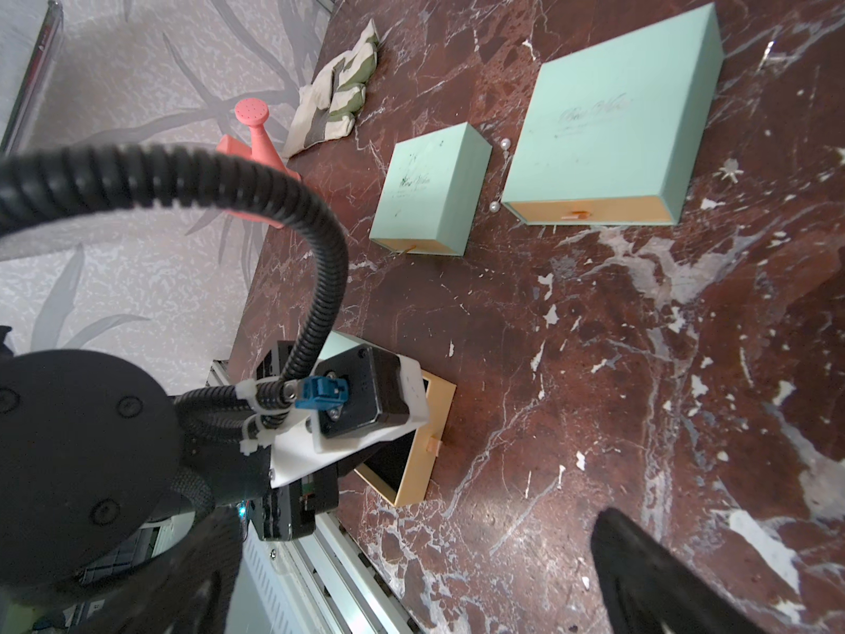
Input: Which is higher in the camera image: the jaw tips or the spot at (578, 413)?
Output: The spot at (578, 413) is higher in the camera image.
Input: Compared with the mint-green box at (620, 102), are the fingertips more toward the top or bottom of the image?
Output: The fingertips are nearer the bottom of the image than the mint-green box at (620, 102).
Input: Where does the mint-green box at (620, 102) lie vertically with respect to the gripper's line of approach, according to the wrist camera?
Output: Looks like 9.9 centimeters up.
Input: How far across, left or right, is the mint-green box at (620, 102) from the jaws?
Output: From here, 10.9 centimeters right.
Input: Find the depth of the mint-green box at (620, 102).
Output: Depth: 19.1 centimeters.
